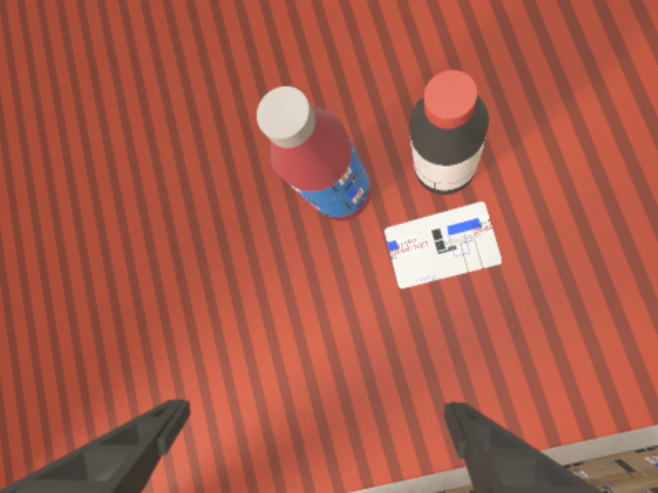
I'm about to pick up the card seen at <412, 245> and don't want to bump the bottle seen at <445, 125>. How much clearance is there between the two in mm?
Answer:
Approx. 13 mm.
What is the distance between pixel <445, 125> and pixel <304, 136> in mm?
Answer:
Approx. 86 mm.
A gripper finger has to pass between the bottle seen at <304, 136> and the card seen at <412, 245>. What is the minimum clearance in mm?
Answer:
Approx. 26 mm.
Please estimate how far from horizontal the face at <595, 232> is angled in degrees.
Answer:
Approx. 0 degrees.
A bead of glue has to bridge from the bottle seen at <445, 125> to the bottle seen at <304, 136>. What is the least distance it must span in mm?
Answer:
Approx. 40 mm.
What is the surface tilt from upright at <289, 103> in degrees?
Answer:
Approx. 90 degrees.
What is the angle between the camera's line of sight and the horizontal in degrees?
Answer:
Approx. 73 degrees.
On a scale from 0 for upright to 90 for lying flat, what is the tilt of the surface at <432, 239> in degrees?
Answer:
Approx. 90 degrees.
